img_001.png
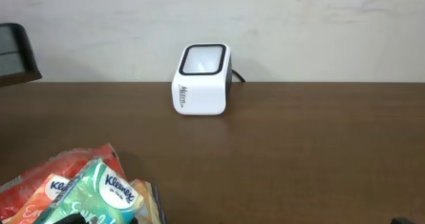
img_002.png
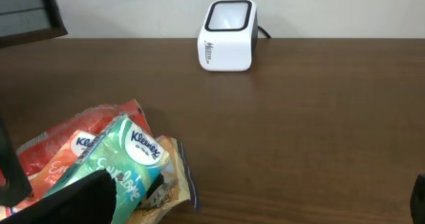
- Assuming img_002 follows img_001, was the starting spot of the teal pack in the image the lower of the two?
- yes
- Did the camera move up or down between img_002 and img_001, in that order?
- up
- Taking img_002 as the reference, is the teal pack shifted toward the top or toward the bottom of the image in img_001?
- toward the bottom
